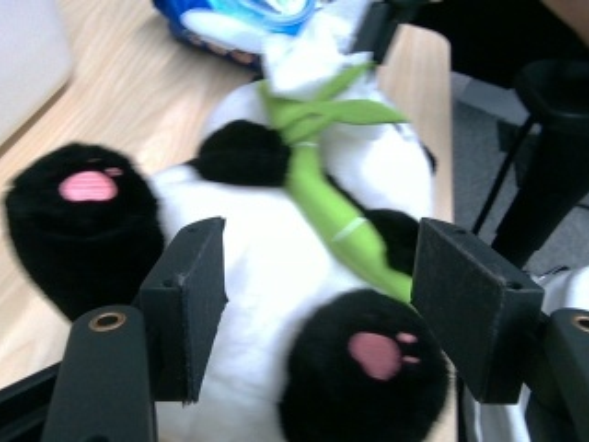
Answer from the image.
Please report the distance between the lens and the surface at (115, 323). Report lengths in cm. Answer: Its depth is about 6.6 cm.
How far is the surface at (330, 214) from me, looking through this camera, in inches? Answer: 6.1 in or so.
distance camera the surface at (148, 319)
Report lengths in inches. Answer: About 2.7 in.
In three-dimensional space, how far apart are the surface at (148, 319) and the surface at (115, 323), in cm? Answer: I'd say 0.5 cm.
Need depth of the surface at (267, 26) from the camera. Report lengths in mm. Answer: Close to 353 mm.
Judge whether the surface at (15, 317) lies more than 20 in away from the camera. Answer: no
